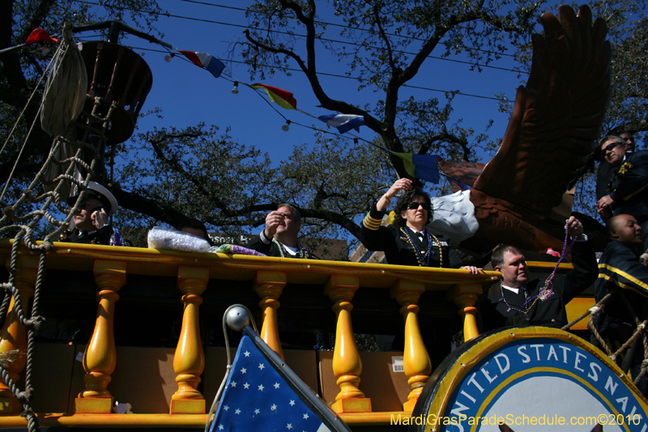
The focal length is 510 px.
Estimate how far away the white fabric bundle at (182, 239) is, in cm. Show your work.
Edge pixels: (147, 239), (209, 244)
Real size ≈ 25.9 cm
Size in pixels = √((209 - 147)² + (244 - 239)²) = 62 px
Distance from the camera = focal length × real size / size in pixels = 510 × 25.9 / 62 = 213.0 cm
